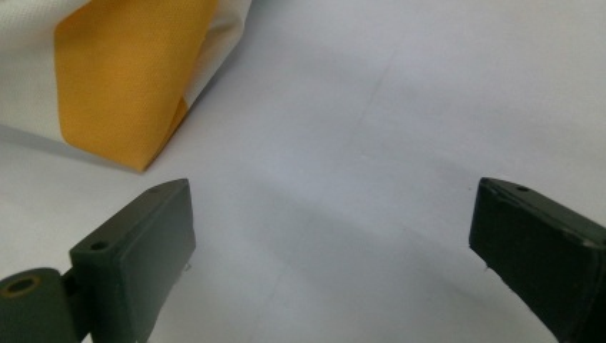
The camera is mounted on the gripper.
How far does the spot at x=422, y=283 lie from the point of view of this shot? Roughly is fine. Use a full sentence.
In camera coordinates, the spot at x=422, y=283 has a depth of 5 inches.

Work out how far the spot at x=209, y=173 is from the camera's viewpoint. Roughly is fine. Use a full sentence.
The spot at x=209, y=173 is at a depth of 6 inches.

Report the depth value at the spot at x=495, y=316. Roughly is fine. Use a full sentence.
The range from the camera to the spot at x=495, y=316 is 4 inches.

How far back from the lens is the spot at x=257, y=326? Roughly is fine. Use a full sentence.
The z-distance from the camera to the spot at x=257, y=326 is 5 inches.

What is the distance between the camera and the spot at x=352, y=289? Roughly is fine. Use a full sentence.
Along the camera's viewing axis, the spot at x=352, y=289 is 5 inches out.

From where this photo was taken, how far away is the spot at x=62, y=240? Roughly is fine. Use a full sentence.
From where the picture was taken, the spot at x=62, y=240 is about 5 inches away.

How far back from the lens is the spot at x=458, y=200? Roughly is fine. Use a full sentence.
Seen from the camera, the spot at x=458, y=200 lies at a depth of 5 inches.

